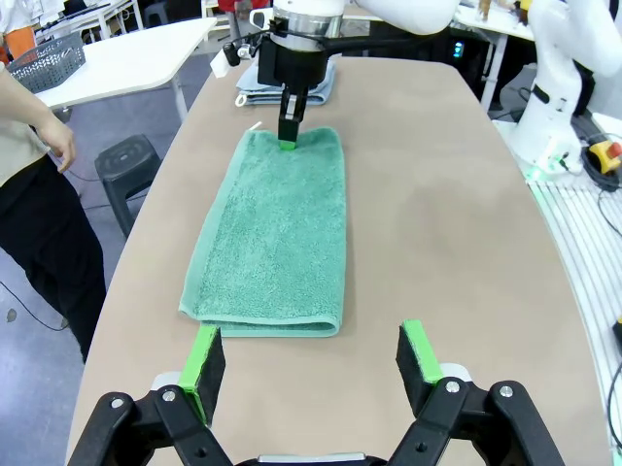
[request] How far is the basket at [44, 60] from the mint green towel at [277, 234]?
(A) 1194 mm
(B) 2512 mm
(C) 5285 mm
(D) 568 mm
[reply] (A)
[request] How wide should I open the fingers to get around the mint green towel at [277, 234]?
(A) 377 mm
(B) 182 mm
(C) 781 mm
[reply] (B)
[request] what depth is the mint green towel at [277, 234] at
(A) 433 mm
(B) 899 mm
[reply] (A)
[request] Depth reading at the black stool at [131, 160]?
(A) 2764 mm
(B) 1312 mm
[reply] (B)
